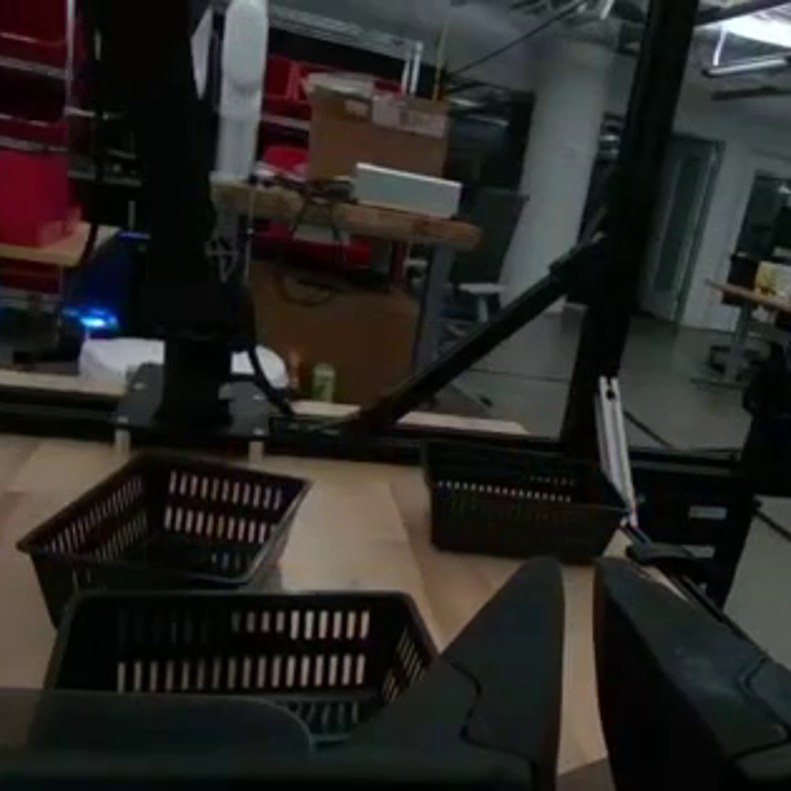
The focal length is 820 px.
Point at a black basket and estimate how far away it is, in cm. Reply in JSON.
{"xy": [177, 526], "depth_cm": 54.7}
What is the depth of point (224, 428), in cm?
70.7
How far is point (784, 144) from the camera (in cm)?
421.1
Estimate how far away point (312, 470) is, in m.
0.718
